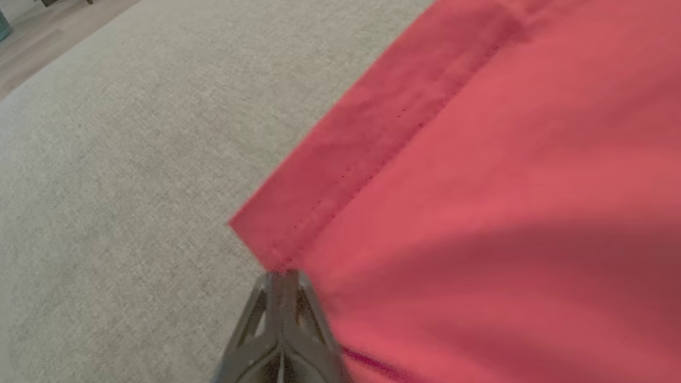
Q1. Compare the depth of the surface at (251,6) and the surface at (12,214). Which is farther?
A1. The surface at (251,6)

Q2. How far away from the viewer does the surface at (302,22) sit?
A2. Approx. 21.5 cm

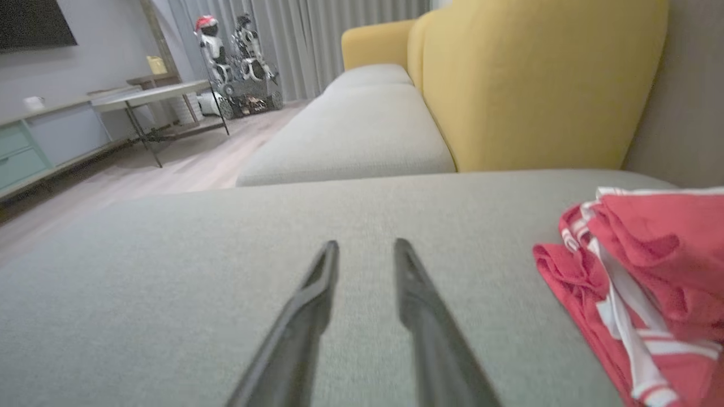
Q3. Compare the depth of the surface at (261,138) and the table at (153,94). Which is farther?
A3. The surface at (261,138)

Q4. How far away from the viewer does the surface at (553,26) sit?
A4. Approx. 41.8 cm

